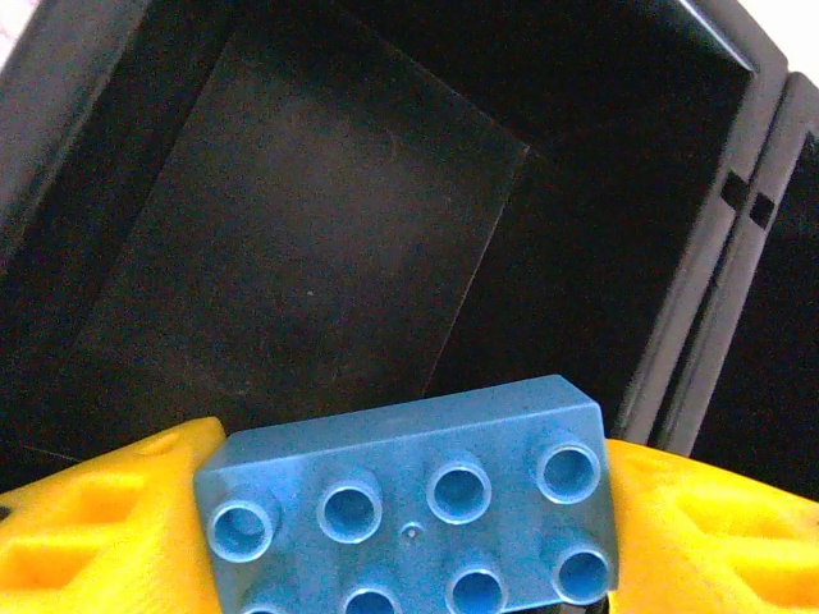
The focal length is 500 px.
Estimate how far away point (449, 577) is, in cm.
7.3
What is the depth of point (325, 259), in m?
0.15
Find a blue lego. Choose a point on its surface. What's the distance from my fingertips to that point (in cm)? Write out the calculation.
Where the fingertips would meet: at (412, 460), depth ≈ 9.5 cm
Blue lego: at (458, 504), depth ≈ 7.5 cm
Forward = object depth - fingertip depth = 7.5 - 9.5 = -2.0 cm
Right of the fingertips ≈ 0.7 cm
Down from the fingertips ≈ 0.0 cm
Total distance = √(forward² + right² + down²) = √((-2.0)² + 0.7² + 0.0²) = 2.1 cm
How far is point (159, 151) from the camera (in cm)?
12.0
